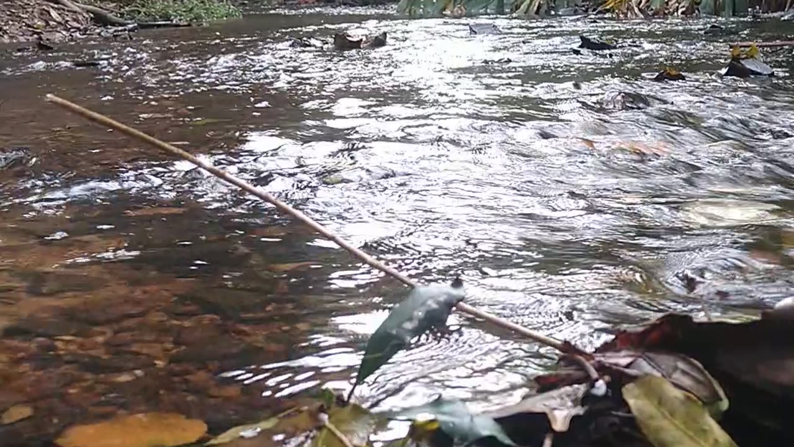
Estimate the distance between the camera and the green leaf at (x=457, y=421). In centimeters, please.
90 cm
